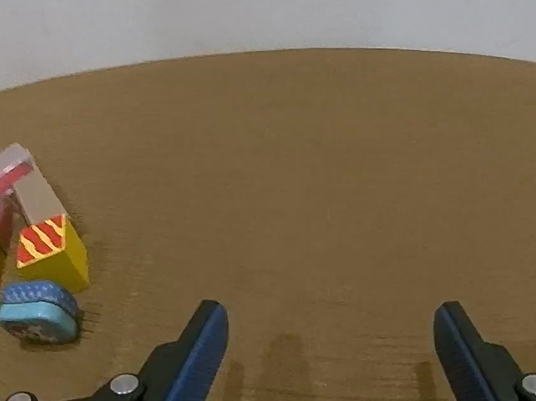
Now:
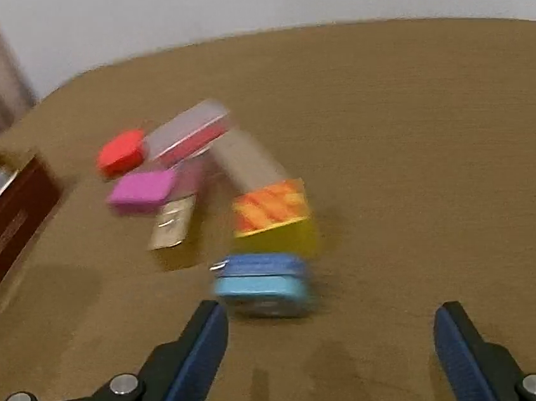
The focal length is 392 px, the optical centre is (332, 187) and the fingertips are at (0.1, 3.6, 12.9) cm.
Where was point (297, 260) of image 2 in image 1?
[56, 287]
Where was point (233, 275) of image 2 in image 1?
[9, 302]
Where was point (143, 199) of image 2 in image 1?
out of view
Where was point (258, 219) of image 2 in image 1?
[32, 251]
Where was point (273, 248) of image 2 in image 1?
[40, 277]
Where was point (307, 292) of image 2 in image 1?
[64, 317]
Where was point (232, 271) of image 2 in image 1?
[8, 298]
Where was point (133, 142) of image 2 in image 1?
out of view
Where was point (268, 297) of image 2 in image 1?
[35, 322]
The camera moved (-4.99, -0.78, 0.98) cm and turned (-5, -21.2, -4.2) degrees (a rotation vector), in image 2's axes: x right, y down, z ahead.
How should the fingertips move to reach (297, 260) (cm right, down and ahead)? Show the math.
Match in image 1: (56, 287)
Lens distortion: too large to triangulate
Depth ≈ 16.2 cm
Right of the camera = (x - centre x) × depth / focal length = (297 - 332) × 16.2 / 392 = -1.4 cm
Down from the camera = (y - centre y) × depth / focal length = (260 - 187) × 16.2 / 392 = 3.0 cm
From the fingertips = (right, down, depth) - fingertips = (-1.4, 3.0, 16.2) - (0.1, 3.6, 12.9) = (-1.5, -0.6, 3.3) cm
Is that point where the fingertips would close? no
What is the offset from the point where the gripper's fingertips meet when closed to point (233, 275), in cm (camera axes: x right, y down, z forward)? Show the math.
Match in image 1: (9, 302)
Lens distortion: too large to triangulate
Depth ≈ 15.7 cm
Right of the camera ≈ -4.1 cm
Down from the camera ≈ 3.7 cm
From the fingertips = (right, down, depth) - fingertips = (-4.1, 3.7, 15.7) - (0.1, 3.6, 12.9) = (-4.2, 0.1, 2.8) cm
Is that point where the fingertips would close? no
